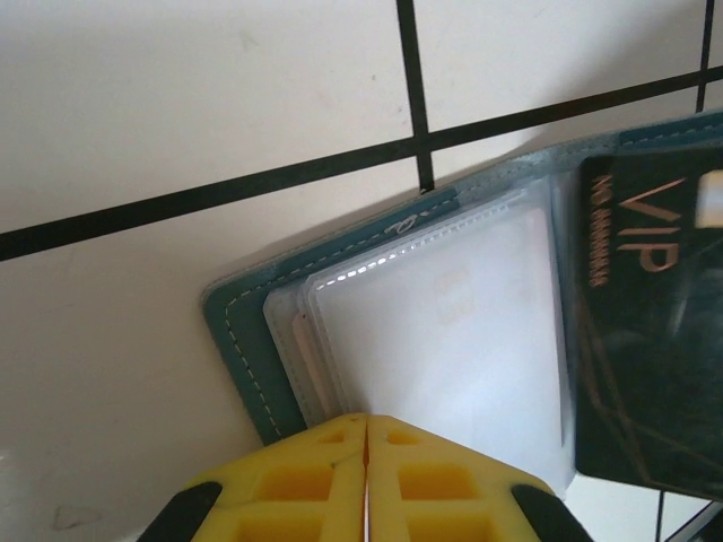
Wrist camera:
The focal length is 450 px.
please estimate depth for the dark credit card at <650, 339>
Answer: 10.7 centimetres
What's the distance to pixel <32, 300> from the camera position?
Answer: 7.0 centimetres
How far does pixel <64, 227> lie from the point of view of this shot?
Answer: 6.9 centimetres
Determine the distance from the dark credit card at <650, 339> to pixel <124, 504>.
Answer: 12.1 centimetres
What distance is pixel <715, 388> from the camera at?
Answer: 10.3 centimetres
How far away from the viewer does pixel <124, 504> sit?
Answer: 8.5 centimetres
